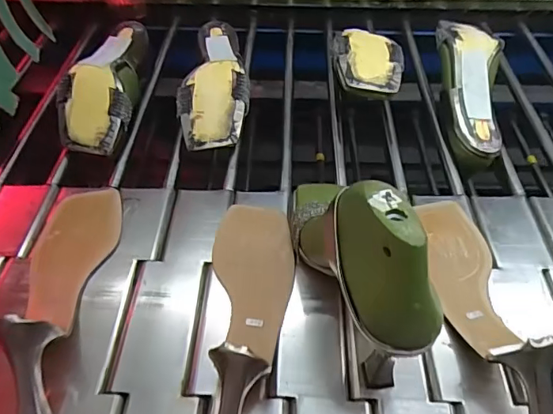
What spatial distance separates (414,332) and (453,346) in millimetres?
138

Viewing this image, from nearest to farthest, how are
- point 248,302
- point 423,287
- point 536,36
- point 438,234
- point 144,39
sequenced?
point 423,287 → point 248,302 → point 438,234 → point 144,39 → point 536,36

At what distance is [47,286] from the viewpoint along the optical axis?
16.75 inches

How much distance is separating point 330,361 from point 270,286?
8.5 centimetres

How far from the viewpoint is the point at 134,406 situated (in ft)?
1.196

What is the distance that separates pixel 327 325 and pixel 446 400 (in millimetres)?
108

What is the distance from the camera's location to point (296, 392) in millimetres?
372

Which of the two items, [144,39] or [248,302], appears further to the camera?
[144,39]

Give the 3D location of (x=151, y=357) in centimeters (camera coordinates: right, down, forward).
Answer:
(-10.2, 12.3, 39.1)

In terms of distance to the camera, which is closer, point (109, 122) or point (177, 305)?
point (177, 305)

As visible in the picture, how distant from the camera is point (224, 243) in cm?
46.9

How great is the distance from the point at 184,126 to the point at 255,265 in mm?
199

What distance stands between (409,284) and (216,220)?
25.2cm

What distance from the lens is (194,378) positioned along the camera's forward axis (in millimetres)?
378

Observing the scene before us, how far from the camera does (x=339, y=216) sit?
35.9cm

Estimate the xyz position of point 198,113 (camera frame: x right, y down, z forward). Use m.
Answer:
(-0.090, -0.109, 0.555)

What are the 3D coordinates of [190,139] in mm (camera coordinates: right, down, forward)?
(-99, -77, 546)

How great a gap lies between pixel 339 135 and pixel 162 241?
0.256 meters

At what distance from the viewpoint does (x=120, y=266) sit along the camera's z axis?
0.447 m

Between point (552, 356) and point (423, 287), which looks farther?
point (552, 356)

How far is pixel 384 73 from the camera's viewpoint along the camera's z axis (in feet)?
1.815

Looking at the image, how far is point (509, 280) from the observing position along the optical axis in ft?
1.449

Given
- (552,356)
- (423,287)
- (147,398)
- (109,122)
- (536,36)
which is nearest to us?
(423,287)
